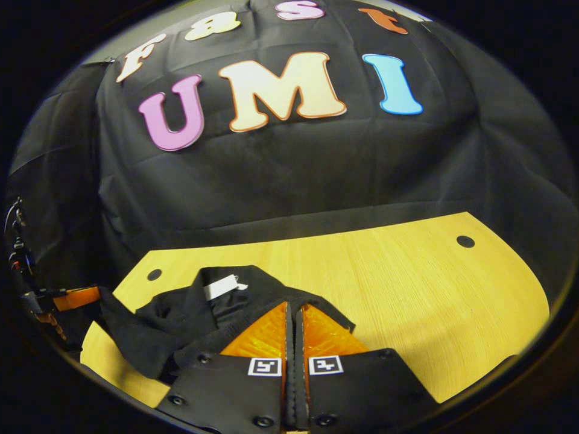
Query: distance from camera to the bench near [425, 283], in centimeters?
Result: 28.4 cm
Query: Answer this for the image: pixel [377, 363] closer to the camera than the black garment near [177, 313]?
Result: yes
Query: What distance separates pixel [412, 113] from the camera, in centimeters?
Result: 48.8 cm
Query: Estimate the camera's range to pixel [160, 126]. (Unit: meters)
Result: 0.552 m
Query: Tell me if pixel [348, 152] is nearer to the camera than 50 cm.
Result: no
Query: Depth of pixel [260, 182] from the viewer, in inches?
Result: 26.0 in
